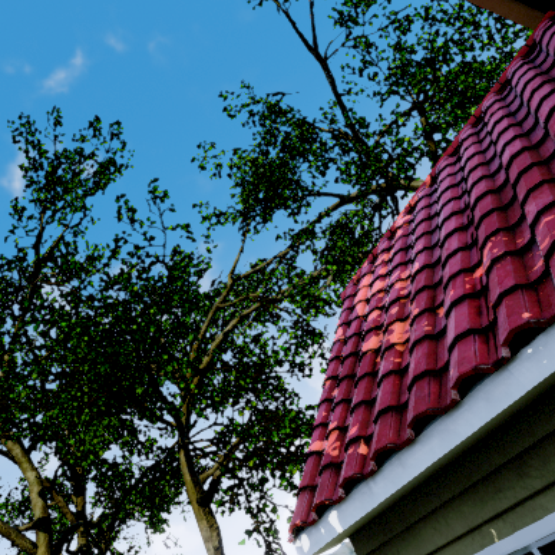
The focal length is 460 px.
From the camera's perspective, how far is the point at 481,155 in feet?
19.2

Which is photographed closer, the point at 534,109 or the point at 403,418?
the point at 403,418

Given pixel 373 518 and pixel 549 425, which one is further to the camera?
pixel 373 518

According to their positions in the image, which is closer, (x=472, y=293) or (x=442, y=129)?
(x=472, y=293)

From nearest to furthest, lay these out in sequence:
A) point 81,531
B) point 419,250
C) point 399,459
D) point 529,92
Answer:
point 399,459 < point 529,92 < point 419,250 < point 81,531

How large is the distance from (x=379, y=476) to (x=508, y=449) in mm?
1045

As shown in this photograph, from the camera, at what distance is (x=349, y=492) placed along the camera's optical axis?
4.64 meters

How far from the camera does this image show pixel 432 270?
17.9 feet

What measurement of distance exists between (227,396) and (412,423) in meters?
16.9

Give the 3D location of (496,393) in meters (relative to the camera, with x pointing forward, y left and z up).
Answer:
(3.48, -1.45, -0.77)

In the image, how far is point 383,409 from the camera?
4.51 metres

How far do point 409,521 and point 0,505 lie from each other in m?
23.3

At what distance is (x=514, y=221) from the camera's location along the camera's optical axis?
4.22 meters

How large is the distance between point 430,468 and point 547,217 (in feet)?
7.04

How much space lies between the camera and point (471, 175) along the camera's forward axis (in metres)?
5.60

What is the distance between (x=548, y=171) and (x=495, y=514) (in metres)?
2.78

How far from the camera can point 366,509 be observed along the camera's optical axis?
14.7 ft

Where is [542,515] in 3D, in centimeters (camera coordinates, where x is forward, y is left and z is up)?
(381, -187, -170)

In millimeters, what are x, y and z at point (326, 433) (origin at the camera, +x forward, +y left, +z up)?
(5988, -540, -1896)

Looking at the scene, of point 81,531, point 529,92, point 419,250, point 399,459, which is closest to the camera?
point 399,459

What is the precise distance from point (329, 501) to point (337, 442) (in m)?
0.70

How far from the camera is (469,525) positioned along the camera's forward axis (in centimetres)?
425

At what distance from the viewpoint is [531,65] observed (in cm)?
585
